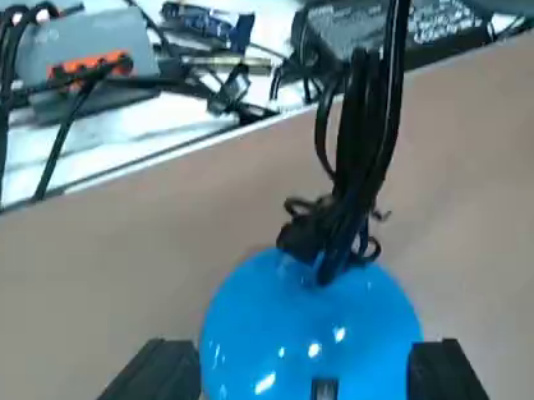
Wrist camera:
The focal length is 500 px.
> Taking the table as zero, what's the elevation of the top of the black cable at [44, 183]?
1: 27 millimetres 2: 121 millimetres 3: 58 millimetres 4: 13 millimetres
3: 58 millimetres
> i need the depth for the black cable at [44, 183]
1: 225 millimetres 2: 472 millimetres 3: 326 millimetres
3: 326 millimetres
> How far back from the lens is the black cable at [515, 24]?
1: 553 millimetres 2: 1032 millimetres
1: 553 millimetres
